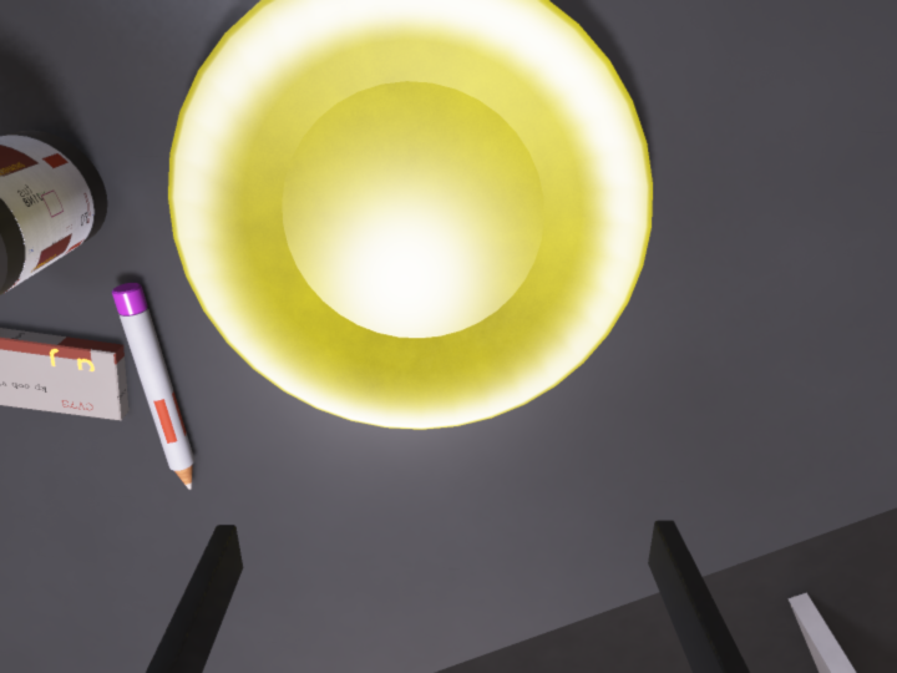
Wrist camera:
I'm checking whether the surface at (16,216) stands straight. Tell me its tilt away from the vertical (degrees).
1°
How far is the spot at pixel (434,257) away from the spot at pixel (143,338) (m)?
0.171 m
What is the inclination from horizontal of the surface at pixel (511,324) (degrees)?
18°
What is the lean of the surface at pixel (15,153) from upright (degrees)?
0°
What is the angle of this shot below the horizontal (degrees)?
63°
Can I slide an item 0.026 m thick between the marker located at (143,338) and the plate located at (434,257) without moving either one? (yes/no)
yes
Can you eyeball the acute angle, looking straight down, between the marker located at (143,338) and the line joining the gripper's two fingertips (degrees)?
87°
